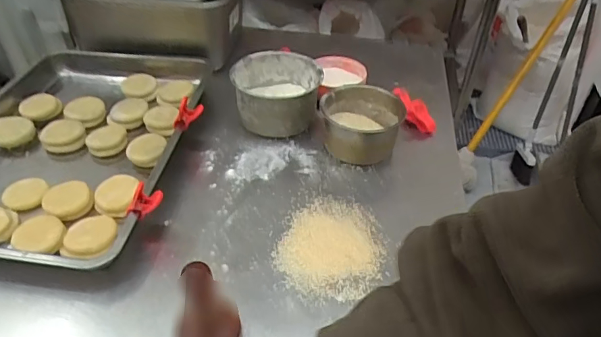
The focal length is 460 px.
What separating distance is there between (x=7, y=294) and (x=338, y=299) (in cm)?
38.9

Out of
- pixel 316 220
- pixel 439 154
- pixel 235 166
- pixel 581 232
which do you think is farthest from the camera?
pixel 439 154

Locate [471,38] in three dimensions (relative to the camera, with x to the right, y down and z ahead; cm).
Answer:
(98.0, -75.1, 267.0)

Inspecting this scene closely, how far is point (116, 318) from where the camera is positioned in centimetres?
52.1

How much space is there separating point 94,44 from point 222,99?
0.294m

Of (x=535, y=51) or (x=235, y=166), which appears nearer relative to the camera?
(x=235, y=166)

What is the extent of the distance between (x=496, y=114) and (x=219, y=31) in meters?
1.389

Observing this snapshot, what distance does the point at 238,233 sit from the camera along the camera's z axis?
24.28 inches

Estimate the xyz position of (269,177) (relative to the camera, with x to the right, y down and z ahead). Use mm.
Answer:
(-48, 14, 713)

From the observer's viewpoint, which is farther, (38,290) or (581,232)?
(38,290)

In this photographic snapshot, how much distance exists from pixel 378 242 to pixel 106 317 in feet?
1.127

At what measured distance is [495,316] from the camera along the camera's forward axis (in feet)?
0.812

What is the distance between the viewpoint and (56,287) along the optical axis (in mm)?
555

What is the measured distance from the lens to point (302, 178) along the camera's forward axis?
2.333 ft

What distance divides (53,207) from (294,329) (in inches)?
14.67

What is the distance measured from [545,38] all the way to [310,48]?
1264 mm

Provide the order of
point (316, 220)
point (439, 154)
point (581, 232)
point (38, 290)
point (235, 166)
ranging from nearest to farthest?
1. point (581, 232)
2. point (38, 290)
3. point (316, 220)
4. point (235, 166)
5. point (439, 154)

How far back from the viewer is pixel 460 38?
8.369ft

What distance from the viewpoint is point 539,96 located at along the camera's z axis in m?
1.902

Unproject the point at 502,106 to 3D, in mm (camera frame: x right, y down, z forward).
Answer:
(812, -252, 1873)

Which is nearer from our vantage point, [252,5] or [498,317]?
[498,317]

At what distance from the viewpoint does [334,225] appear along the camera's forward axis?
0.644 metres

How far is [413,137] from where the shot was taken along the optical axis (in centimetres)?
82.7
